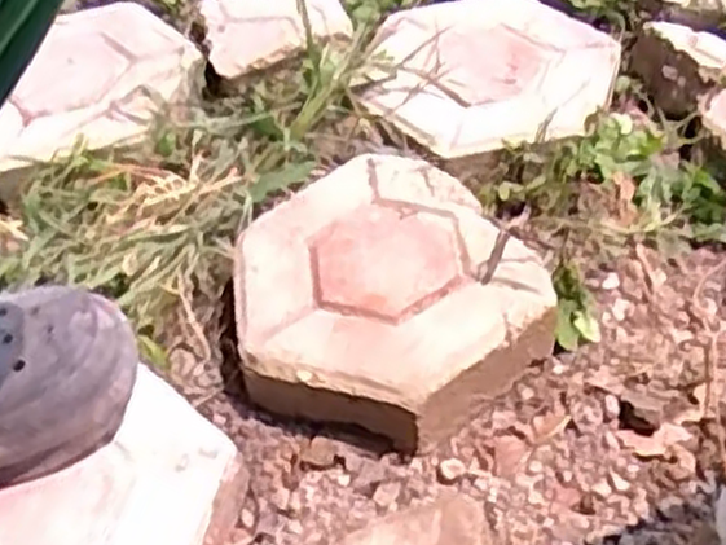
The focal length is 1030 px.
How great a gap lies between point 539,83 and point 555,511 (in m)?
0.342

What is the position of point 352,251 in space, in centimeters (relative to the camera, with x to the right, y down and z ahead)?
(-0.6, -1.4, 67.1)

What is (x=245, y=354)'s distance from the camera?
63.9 cm

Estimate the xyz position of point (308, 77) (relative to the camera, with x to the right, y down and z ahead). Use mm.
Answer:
(-42, -154, 809)

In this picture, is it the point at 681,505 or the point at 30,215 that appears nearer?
the point at 681,505

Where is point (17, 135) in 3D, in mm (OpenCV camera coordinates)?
(-267, -107, 817)

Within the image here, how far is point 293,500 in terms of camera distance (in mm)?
622

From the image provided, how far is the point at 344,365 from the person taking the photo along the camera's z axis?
61.3 cm

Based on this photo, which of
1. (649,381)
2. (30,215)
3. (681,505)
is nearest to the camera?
(681,505)

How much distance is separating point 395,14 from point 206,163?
8.05 inches

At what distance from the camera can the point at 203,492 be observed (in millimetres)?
594

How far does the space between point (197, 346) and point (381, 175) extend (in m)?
0.170

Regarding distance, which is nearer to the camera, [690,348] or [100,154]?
[690,348]

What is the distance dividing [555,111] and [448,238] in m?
0.155

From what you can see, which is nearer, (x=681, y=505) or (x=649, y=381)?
(x=681, y=505)

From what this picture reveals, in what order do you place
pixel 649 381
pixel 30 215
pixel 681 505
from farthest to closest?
pixel 30 215
pixel 649 381
pixel 681 505

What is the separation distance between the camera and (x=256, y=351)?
2.084ft

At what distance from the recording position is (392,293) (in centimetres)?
63.8

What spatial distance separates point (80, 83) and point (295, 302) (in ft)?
1.043

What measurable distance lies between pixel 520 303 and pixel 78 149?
1.231 feet

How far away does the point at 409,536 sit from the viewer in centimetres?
54.7

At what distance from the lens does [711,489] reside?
0.583 m

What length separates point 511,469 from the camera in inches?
23.90
